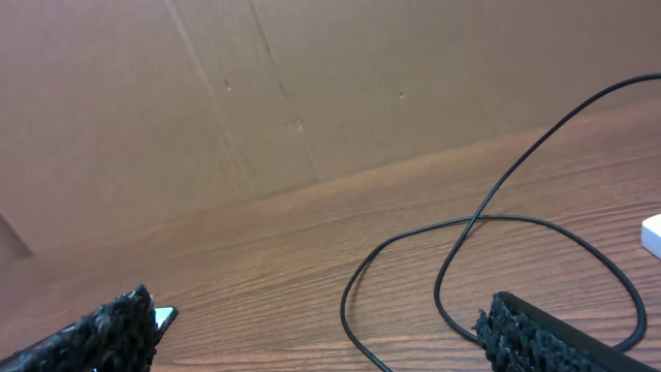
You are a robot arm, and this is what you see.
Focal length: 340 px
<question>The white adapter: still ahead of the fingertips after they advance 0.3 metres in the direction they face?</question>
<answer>No</answer>
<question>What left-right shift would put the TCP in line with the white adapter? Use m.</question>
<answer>right by 0.270</answer>
